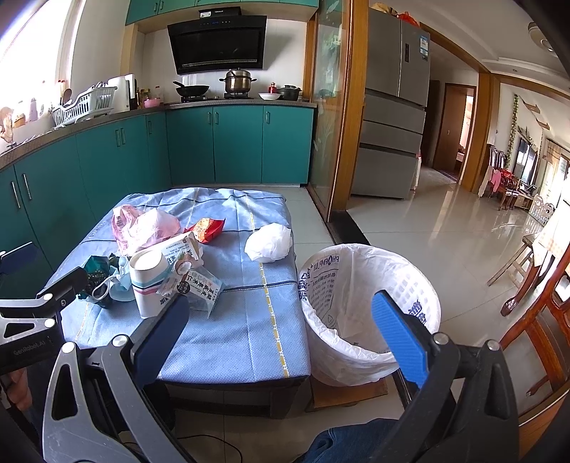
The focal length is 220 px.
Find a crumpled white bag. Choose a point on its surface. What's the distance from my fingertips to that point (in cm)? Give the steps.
Where the fingertips would meet: at (284, 291), depth: about 12.9 cm
Crumpled white bag: at (269, 242), depth: about 36.5 cm
Forward = object depth - fingertip depth = 36.5 - 12.9 = 23.6 cm
Right of the fingertips: about -2.3 cm
Down from the fingertips: about -1.8 cm
Straight-line distance = sqrt(forward^2 + right^2 + down^2) = sqrt(23.6^2 + (-2.3)^2 + (-1.8)^2) = 23.8 cm
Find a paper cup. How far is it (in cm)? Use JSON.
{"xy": [150, 281], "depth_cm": 23.8}
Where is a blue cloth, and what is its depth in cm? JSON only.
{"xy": [242, 321], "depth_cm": 28.2}
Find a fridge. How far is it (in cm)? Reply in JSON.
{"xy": [395, 107], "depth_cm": 148.9}
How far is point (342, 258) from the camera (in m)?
0.47
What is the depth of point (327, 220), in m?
1.50
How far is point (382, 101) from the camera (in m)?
1.47
